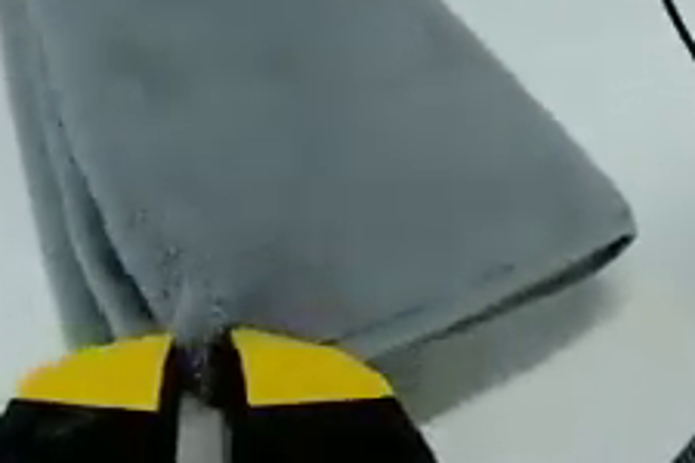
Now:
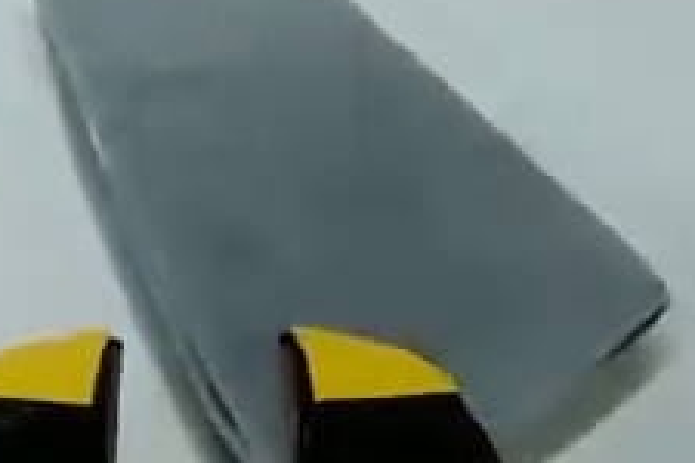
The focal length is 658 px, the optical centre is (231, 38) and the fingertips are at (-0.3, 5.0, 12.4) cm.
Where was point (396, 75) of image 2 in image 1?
out of view
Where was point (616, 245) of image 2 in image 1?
[581, 162]
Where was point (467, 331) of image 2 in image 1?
[407, 242]
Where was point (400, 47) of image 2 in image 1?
out of view
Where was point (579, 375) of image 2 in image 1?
[530, 290]
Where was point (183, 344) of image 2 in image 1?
[71, 188]
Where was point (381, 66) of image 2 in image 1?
out of view
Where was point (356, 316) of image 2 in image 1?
[285, 217]
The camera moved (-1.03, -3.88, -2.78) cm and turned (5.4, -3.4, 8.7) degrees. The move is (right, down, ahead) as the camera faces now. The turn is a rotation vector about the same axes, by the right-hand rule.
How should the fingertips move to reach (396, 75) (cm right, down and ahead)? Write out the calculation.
In image 1: out of view, so can't triangulate
Depth ≈ 34.2 cm
Right of the camera ≈ 8.8 cm
Down from the camera ≈ 2.0 cm
Offset = (right, down, depth) − fingertips = (8.8, 2.0, 34.2) − (-0.3, 5.0, 12.4) = (9.1, -3.0, 21.8) cm
Between the fingers? no
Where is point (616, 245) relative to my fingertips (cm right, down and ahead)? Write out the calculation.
In image 1: (581, 162)
Lens distortion: too large to triangulate
Depth ≈ 21.6 cm
Right of the camera ≈ 15.1 cm
Down from the camera ≈ 8.1 cm
Offset = (right, down, depth) − fingertips = (15.1, 8.1, 21.6) − (-0.3, 5.0, 12.4) = (15.4, 3.1, 9.2) cm
Between the fingers? no
